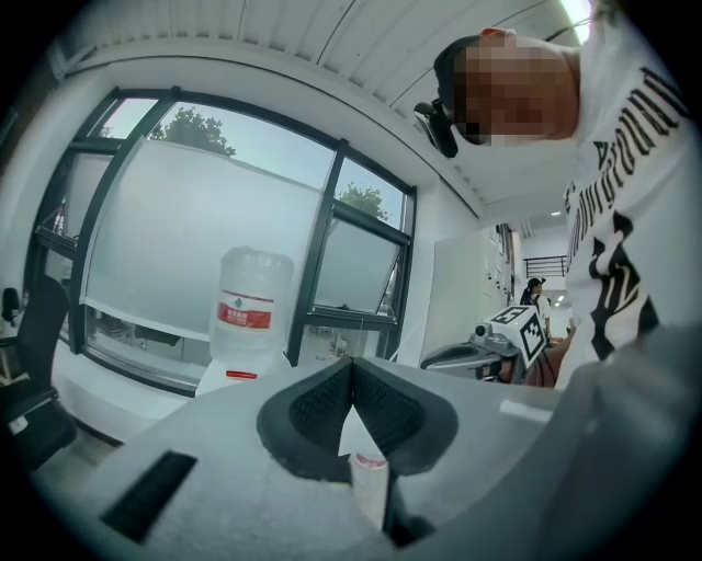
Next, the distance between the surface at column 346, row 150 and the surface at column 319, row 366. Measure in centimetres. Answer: 166.1 cm
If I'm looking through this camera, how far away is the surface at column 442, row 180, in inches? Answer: 62.1 in
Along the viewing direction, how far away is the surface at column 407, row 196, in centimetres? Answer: 175.0 cm
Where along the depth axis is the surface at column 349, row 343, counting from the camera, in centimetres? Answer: 146.4 cm
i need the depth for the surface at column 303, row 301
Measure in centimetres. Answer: 105.3 cm
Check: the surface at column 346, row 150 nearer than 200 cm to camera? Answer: Yep
